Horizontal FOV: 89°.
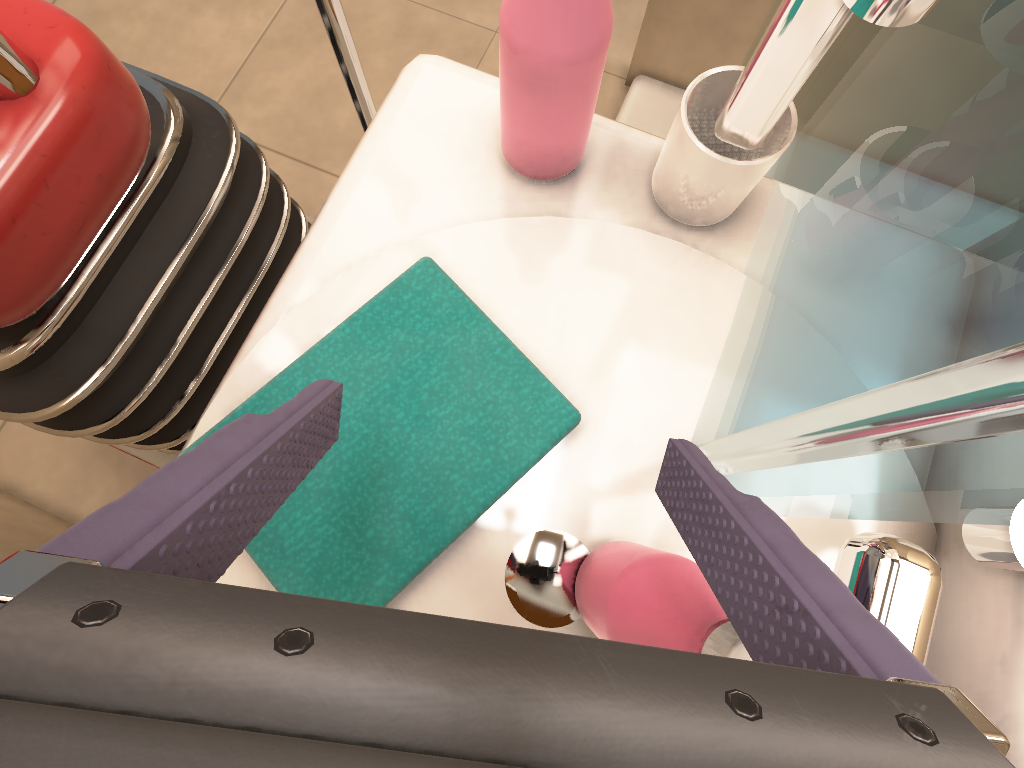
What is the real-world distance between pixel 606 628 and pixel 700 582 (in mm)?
47

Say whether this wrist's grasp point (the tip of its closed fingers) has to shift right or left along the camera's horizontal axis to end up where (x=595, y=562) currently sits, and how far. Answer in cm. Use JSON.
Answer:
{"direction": "right", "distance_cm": 4.8}

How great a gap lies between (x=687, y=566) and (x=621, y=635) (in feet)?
0.132

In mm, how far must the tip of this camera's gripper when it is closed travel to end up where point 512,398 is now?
112

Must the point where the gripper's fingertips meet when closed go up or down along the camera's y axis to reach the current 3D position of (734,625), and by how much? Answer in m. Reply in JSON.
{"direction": "down", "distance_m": 0.042}

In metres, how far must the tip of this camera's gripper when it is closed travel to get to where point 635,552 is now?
0.097

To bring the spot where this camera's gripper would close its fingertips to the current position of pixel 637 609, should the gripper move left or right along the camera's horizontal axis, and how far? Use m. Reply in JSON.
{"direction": "right", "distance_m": 0.054}

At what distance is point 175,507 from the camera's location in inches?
4.12

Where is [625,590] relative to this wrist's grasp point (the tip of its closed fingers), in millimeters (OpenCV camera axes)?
(51, 66, 14)

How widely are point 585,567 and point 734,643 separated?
0.143 m

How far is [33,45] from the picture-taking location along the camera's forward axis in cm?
45.9

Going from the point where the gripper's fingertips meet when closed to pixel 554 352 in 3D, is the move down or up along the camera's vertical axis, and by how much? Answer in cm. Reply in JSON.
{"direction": "up", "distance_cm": 4.2}

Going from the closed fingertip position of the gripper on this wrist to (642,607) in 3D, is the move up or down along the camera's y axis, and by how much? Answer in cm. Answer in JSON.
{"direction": "down", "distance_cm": 6.7}

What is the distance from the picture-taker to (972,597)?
281 mm

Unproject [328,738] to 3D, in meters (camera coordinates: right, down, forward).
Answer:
(-0.020, 0.038, 0.056)

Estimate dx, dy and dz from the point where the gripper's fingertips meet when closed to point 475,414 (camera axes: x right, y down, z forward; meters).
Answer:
(-0.019, -0.003, 0.109)

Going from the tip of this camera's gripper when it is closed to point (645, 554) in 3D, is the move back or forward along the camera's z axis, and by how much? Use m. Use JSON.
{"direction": "forward", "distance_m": 0.032}

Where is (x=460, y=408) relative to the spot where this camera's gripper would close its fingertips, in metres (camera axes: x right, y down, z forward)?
(-0.028, -0.007, 0.110)

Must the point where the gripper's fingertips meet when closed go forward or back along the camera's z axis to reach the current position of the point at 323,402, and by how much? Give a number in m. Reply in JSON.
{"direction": "back", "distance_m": 0.028}

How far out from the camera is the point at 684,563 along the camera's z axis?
0.737 feet
